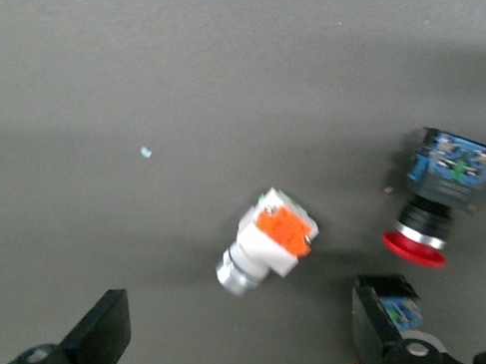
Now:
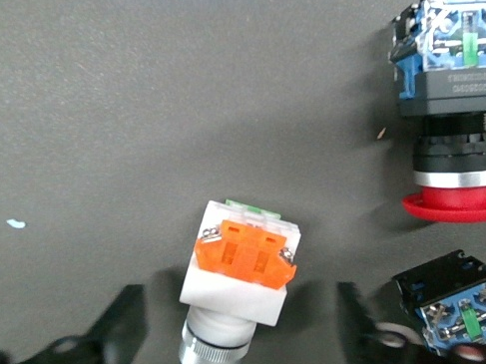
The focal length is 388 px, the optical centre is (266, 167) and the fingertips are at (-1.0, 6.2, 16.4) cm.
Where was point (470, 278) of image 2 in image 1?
[402, 294]
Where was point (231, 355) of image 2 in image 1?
[249, 283]
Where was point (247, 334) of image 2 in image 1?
[263, 274]
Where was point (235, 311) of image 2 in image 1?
[264, 258]
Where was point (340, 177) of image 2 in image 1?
[352, 204]
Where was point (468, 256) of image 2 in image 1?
[406, 282]
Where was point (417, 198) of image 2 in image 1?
[392, 236]
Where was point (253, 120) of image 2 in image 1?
[316, 149]
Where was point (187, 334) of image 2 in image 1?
[227, 258]
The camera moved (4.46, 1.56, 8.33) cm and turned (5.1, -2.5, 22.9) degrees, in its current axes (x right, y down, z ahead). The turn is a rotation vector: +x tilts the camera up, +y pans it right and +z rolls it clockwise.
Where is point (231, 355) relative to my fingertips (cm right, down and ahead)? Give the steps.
In image 1: (249, 283)
Lens distortion: small
With the camera's turn undone = (249, 283) rotated by (-5.1, 2.5, -22.9) degrees = (320, 315)
Disparity in x = 320 - 231 = 89 px
Pixels from centre = 320 - 266 = 54 px
Depth = (focal length × move right - pixels from centre × move ahead) / disparity = (388 × 4.46 - 54 × 8.33) / 89 = (1730.48 - 449.82) / 89 = 1280.66 / 89 = 14.4 cm
Right of the camera = (x - centre x) × depth / focal length = (231 - 266) × 14.4 / 388 = -1.3 cm
Down from the camera = (y - centre y) × depth / focal length = (355 - 167) × 14.4 / 388 = 7.0 cm
From the fingertips = (right, down, depth) - fingertips = (-1.3, 7.0, 14.4) - (-1.0, 6.2, 16.4) = (-0.3, 0.8, -2.0) cm
Between the fingers? yes
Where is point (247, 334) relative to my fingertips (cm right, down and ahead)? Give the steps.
In image 1: (263, 274)
Lens distortion: small
With the camera's turn undone = (263, 274) rotated by (-5.1, 2.5, -22.9) degrees = (330, 301)
Disparity in x = 330 - 247 = 83 px
Pixels from centre = 330 - 266 = 64 px
Depth = (focal length × move right - pixels from centre × move ahead) / disparity = (388 × 4.46 - 64 × 8.33) / 83 = (1730.48 - 533.12) / 83 = 1197.36 / 83 = 14.4 cm
Right of the camera = (x - centre x) × depth / focal length = (247 - 266) × 14.4 / 388 = -0.7 cm
Down from the camera = (y - centre y) × depth / focal length = (334 - 167) × 14.4 / 388 = 6.2 cm
From the fingertips = (right, down, depth) - fingertips = (-0.7, 6.2, 14.4) - (-1.0, 6.2, 16.4) = (0.3, 0.0, -2.0) cm
Between the fingers? yes
